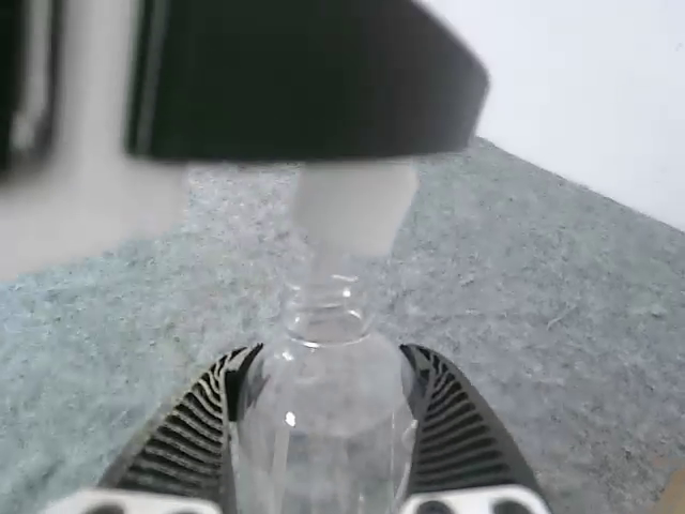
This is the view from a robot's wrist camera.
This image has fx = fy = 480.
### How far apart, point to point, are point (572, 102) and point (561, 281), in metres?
0.176 m

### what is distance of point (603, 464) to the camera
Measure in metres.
0.244 m

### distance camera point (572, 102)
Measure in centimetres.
42.2 cm

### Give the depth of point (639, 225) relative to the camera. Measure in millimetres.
398 mm

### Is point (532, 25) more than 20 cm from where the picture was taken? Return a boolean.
True

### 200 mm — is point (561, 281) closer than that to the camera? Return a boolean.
False

